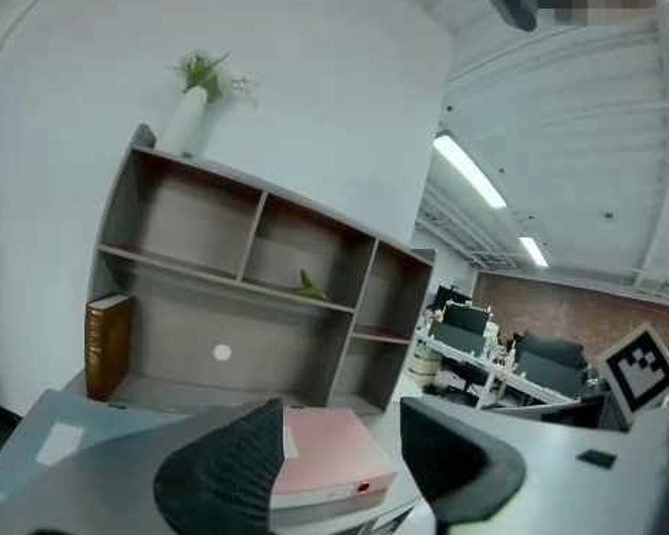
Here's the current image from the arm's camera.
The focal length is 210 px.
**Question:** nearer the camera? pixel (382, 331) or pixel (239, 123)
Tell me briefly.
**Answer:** Looks like pixel (239, 123).

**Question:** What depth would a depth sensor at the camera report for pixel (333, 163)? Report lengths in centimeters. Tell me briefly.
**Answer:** Looks like 65.4 centimetres.

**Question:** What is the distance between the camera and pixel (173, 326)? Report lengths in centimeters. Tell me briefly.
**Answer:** Depth: 48.2 centimetres.

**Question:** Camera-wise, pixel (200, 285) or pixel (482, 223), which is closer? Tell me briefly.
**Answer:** That would be pixel (200, 285).

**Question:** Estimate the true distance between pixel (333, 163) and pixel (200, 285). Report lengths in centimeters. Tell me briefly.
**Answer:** Somewhere around 52.2 centimetres.

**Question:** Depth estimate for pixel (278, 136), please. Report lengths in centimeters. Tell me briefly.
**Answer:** Depth: 57.9 centimetres.

